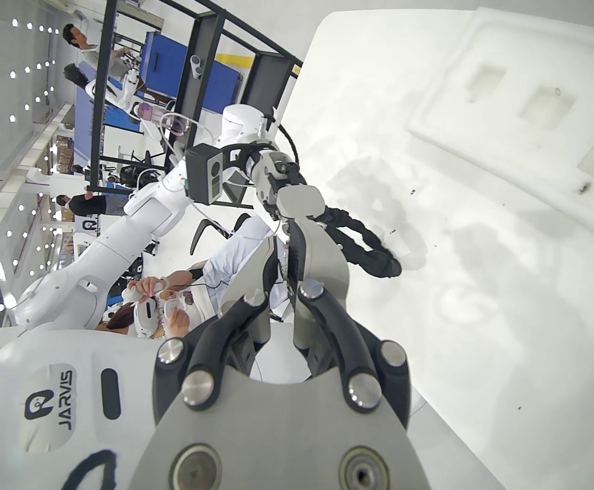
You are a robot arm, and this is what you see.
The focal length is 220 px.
depth at the point at x=434, y=249 (metres): 0.38
farther one between the point at x=125, y=392 and the point at x=125, y=30: point at x=125, y=30
less depth (the point at x=47, y=194 vs the point at x=150, y=213): point at x=150, y=213
the point at x=107, y=258 observed depth (metres): 0.45
sensor-to-point at x=276, y=339 distance (metres): 0.53
3D distance between the point at x=125, y=392 and the point at x=276, y=339 (metres): 0.32
